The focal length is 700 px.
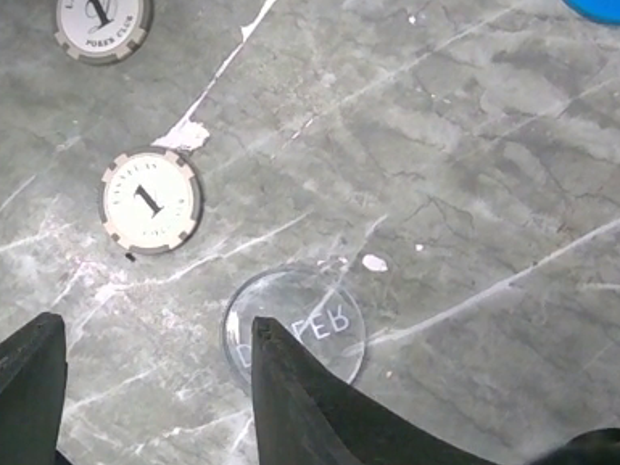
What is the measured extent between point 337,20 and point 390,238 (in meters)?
0.077

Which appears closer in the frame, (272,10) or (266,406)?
(266,406)

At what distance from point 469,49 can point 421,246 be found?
0.218 ft

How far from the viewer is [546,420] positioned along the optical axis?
241mm

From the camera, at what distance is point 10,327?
0.262 m

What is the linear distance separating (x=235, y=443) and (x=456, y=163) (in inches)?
4.90

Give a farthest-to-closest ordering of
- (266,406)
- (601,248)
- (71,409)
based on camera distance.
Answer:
(71,409), (601,248), (266,406)

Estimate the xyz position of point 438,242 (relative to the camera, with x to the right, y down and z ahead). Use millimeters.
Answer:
(41, 3, 244)

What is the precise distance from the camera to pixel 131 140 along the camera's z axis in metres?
0.254

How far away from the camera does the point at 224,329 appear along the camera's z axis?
0.252 meters

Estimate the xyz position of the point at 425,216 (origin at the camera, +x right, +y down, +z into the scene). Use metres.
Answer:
(0.037, -0.005, 0.244)

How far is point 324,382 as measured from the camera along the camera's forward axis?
4.10 inches

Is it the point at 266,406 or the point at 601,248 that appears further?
the point at 601,248

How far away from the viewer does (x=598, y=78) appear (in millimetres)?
237

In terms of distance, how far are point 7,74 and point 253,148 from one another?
10.4 centimetres

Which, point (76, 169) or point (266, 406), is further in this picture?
point (76, 169)

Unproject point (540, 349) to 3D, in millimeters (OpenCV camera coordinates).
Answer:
(72, 38, 241)

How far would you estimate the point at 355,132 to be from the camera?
24.5cm

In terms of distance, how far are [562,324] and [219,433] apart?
0.121m

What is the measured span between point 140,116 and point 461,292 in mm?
128

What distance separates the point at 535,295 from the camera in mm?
241

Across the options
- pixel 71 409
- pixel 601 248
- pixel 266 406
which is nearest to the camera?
pixel 266 406

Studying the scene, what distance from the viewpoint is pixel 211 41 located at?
0.250 metres
